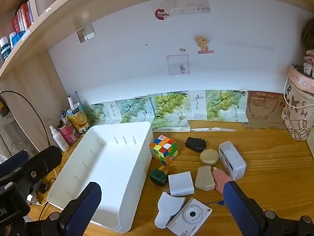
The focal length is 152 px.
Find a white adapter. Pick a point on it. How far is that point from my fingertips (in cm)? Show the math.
Where the fingertips would meet: at (164, 180), depth ≈ 12.9 cm
White adapter: at (181, 183), depth ≈ 35.0 cm
Forward = object depth - fingertip depth = 35.0 - 12.9 = 22.1 cm
Right of the fingertips ≈ 4.2 cm
Down from the fingertips ≈ 7.0 cm
Total distance = sqrt(forward^2 + right^2 + down^2) = sqrt(22.1^2 + 4.2^2 + 7.0^2) = 23.6 cm
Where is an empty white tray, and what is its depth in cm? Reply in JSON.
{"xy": [147, 163], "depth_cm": 42.2}
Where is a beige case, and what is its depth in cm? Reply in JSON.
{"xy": [205, 178], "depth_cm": 35.4}
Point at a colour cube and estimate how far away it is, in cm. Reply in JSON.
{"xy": [163, 150], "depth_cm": 41.0}
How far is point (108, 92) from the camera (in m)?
0.60
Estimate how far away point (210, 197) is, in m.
0.34
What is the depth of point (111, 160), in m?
0.50
